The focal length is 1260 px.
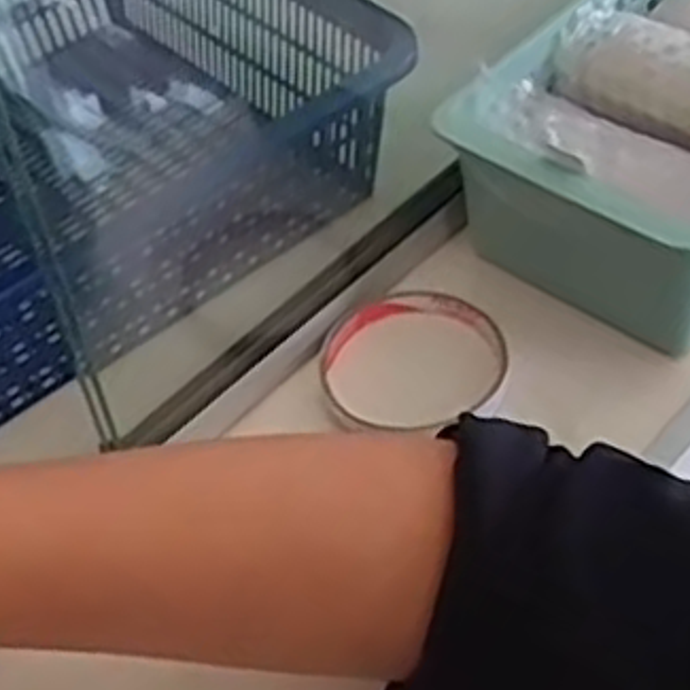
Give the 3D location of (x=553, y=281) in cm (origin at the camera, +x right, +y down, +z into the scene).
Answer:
(9.2, -2.8, 55.5)

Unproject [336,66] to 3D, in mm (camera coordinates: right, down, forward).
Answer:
(-4, -137, 622)

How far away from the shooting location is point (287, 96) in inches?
26.09

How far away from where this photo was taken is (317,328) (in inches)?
22.24

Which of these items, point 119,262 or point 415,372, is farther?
point 119,262

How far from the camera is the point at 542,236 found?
53.2 cm

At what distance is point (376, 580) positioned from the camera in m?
0.389

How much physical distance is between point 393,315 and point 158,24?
265mm

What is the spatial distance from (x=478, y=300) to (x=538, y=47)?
0.398 feet

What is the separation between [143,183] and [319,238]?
0.107 metres

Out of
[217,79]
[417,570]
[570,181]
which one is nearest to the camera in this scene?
[417,570]

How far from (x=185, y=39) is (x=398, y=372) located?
269 mm

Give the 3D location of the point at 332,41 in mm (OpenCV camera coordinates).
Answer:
(-6, -148, 614)

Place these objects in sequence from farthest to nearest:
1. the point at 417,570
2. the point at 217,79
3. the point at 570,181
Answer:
the point at 217,79 → the point at 570,181 → the point at 417,570

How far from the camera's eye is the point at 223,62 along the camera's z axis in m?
0.692

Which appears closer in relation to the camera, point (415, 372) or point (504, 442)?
point (504, 442)

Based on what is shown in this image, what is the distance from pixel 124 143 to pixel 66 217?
0.235ft

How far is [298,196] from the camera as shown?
2.016ft

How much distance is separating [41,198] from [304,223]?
5.48 inches

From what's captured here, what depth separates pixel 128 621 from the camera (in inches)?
14.57

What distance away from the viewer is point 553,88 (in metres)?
0.587

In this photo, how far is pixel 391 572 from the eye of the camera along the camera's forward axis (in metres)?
0.389

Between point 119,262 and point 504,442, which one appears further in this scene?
point 119,262
